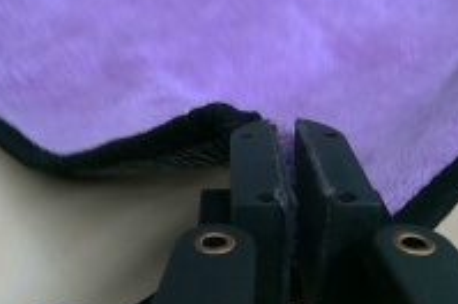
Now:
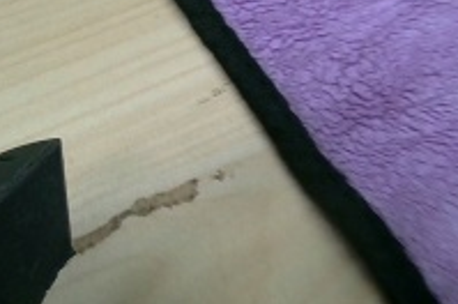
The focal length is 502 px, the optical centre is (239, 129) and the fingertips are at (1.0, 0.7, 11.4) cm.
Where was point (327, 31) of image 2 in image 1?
[3, 43]
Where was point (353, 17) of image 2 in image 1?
[22, 37]
